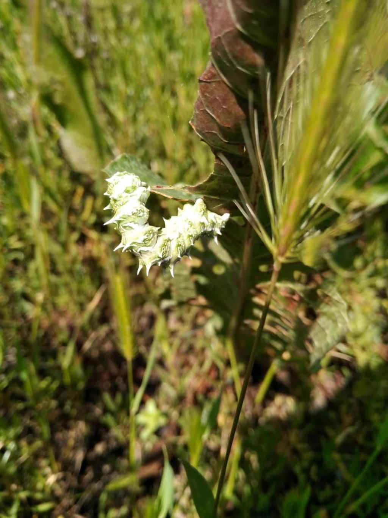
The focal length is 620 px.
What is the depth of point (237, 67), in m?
0.16
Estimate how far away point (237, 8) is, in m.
0.15
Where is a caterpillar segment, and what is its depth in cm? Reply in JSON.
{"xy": [154, 236], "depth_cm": 16.0}
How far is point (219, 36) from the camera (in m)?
0.16
